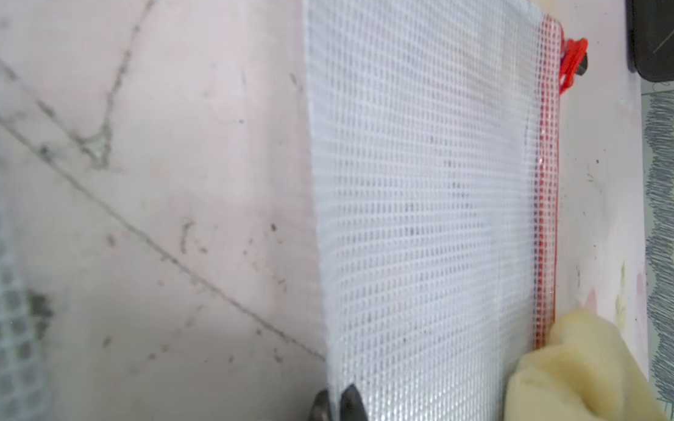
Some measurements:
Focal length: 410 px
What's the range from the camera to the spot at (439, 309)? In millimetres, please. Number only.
125

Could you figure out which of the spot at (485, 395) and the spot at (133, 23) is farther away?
spot at (485, 395)

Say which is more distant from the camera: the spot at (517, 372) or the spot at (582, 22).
spot at (582, 22)

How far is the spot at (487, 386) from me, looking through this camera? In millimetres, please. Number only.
149

